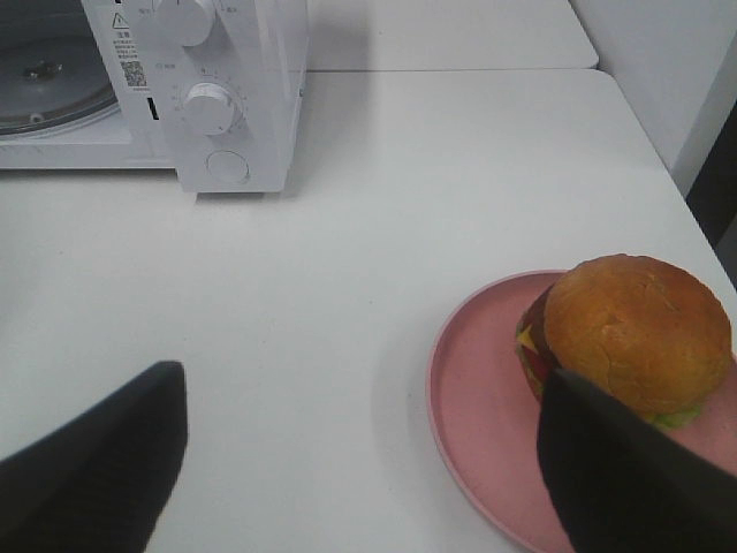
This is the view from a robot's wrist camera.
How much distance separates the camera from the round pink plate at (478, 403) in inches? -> 14.9 inches
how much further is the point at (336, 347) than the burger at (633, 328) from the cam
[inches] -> 4.9 inches
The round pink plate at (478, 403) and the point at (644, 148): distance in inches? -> 14.1 inches
